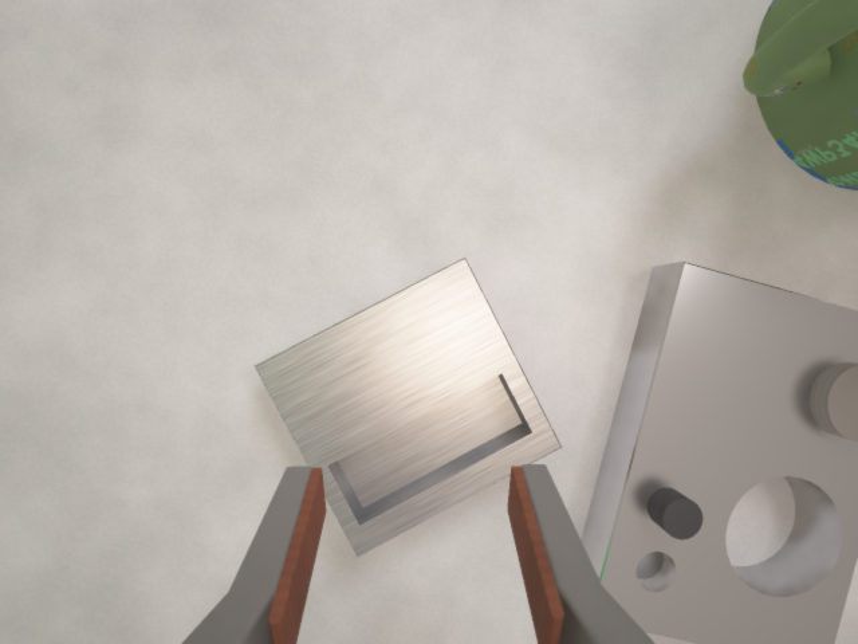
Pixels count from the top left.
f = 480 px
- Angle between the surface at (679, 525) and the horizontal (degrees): 0 degrees
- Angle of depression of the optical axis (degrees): 86 degrees
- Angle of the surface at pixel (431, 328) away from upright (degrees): 90 degrees
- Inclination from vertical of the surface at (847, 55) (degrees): 3 degrees
